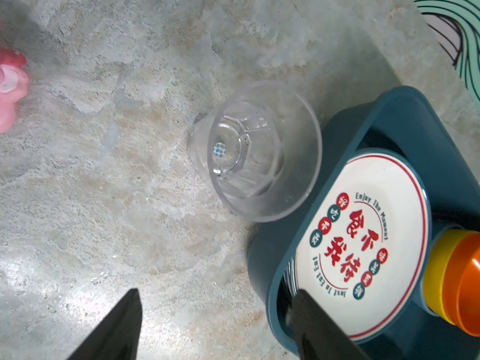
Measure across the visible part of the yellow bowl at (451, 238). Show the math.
True size ≈ 9.8 cm
Opposite edges: (435, 312), (456, 229)
Size in the image = sqrt((456 - 435)^2 + (312 - 229)^2) = 86 px
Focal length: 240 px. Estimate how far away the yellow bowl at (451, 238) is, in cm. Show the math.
Depth = focal length * true size / size in the image = 240 * 9.8 / 86 = 27.3 cm
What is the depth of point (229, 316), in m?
0.253
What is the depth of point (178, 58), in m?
0.212
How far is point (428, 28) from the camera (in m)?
0.327
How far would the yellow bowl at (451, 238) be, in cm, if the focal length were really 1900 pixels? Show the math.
Depth = focal length * true size / size in the image = 1900 * 9.8 / 86 = 216.5 cm
